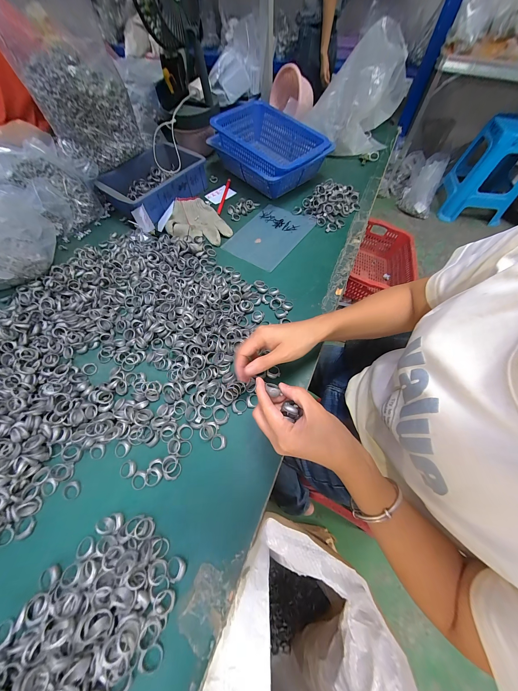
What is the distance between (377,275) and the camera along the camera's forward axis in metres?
1.130

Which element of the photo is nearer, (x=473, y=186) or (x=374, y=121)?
(x=374, y=121)

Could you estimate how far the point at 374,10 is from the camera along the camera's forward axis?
1308mm

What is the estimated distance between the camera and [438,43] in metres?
1.329

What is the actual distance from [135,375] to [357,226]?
582 millimetres

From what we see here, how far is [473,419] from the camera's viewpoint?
0.187 metres

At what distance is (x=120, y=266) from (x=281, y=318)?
15.08 inches

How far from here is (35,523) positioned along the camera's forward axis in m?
0.300

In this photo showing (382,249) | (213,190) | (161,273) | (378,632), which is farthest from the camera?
(382,249)

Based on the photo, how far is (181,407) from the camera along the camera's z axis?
0.361m

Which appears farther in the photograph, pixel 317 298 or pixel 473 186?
pixel 473 186

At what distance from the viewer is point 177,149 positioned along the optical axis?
648 mm

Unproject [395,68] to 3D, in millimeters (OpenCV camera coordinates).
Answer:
(373, -756, 616)

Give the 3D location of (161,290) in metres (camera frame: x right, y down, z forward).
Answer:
(-0.198, -0.111, 0.459)

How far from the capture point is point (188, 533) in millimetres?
288

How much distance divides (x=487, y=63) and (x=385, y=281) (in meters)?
1.778

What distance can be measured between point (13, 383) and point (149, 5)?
0.860 m

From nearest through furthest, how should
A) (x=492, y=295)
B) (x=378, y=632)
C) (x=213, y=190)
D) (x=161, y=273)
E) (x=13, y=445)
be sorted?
(x=492, y=295)
(x=378, y=632)
(x=13, y=445)
(x=161, y=273)
(x=213, y=190)

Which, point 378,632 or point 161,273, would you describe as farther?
point 161,273

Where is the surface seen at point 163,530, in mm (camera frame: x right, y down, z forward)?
(-122, 237, 288)

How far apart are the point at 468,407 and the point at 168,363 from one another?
1.282 ft

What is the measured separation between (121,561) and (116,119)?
87.8 centimetres

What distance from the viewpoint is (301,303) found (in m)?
0.441
